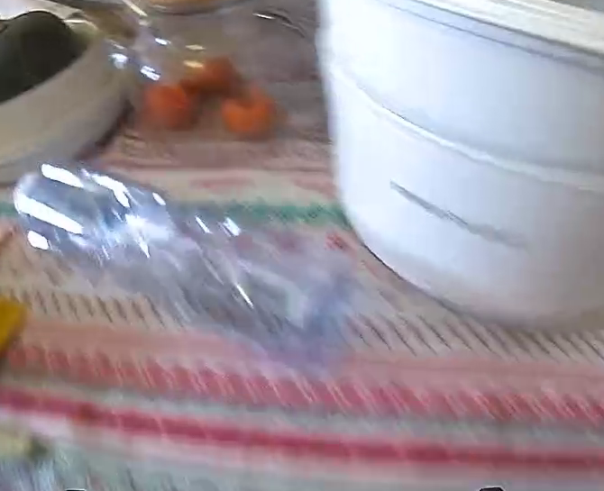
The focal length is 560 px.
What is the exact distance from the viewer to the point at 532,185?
0.202m

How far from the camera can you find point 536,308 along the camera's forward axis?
0.849 feet

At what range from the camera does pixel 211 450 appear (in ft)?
0.802

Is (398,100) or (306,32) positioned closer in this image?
(398,100)

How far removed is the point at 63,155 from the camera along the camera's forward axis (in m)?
0.382

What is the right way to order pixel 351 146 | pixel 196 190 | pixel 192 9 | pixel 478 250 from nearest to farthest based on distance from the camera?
pixel 478 250
pixel 351 146
pixel 192 9
pixel 196 190

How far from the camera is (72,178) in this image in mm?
335

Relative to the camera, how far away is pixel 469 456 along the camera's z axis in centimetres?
23.3

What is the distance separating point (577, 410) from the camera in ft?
0.799

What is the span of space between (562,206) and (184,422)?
197 mm

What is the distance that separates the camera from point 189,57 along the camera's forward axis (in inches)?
14.06

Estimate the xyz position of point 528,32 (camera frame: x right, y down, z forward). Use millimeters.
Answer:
(70, -70, 156)

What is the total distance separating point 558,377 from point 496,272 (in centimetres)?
6.8

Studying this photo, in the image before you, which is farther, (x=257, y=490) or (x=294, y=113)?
(x=294, y=113)

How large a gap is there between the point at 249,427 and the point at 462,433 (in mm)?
101

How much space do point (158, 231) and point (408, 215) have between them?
156 millimetres

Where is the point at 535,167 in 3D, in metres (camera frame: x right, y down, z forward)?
(0.087, -0.032, 0.196)

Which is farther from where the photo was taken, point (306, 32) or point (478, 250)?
point (306, 32)

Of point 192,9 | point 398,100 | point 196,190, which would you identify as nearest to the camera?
point 398,100

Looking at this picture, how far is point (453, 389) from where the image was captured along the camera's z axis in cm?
25.7

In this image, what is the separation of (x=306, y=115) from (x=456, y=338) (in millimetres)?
197

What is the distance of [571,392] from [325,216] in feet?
0.576

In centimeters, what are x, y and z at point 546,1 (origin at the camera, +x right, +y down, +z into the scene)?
(7.9, -8.3, 15.8)
